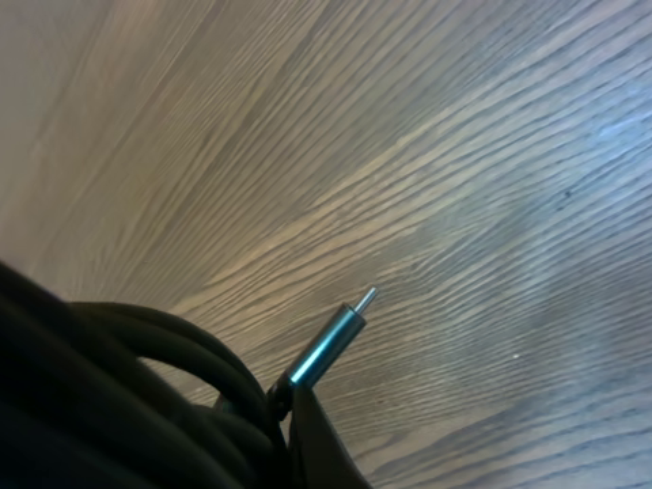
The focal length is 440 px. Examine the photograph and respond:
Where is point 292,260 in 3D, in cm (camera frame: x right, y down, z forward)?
(-2.6, 1.2, 33.7)

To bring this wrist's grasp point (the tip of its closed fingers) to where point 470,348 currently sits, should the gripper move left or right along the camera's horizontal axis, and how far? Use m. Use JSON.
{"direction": "right", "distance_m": 0.091}

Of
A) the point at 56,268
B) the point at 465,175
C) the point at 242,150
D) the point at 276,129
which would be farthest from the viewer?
the point at 56,268

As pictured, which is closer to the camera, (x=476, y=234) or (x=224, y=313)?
(x=476, y=234)

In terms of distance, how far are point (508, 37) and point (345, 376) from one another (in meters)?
0.230

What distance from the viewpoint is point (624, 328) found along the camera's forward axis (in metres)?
0.219

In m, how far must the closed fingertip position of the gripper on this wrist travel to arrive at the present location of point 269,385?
0.275

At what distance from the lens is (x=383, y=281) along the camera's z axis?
292 mm

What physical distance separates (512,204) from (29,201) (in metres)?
0.722

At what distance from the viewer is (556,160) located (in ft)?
0.765

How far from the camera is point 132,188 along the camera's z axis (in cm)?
47.6

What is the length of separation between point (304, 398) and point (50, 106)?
69.4cm

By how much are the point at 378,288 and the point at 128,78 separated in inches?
15.13

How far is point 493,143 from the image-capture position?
9.85 inches

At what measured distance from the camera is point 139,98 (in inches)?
18.31

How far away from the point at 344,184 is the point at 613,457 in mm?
208

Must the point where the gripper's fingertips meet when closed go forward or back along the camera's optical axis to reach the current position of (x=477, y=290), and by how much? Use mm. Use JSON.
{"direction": "forward", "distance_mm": 162}

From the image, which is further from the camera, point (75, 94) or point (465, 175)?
point (75, 94)

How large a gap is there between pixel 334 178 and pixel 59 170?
486mm

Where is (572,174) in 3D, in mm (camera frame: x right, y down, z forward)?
(121, -35, 229)

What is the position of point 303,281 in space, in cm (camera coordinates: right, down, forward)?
(-1.8, 2.8, 33.1)

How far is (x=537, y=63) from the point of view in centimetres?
23.7

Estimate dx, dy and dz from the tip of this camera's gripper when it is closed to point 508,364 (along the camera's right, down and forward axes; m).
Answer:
(0.108, 0.031, 0.154)

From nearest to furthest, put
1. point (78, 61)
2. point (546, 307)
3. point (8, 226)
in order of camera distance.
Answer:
point (546, 307), point (78, 61), point (8, 226)

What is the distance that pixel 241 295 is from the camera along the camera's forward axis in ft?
1.223

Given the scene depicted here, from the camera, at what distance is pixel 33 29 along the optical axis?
494 millimetres
